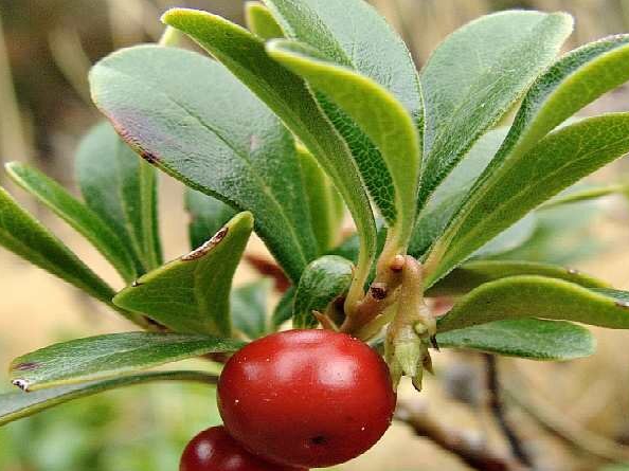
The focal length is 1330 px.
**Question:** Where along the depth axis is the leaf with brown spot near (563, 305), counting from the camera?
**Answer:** Roughly 2.5 in from the viewpoint.

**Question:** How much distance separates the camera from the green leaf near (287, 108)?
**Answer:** Depth: 2.6 in.

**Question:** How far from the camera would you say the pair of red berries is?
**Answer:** I'd say 2.6 in.

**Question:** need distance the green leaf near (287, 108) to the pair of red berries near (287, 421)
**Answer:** About 0.6 in apart.

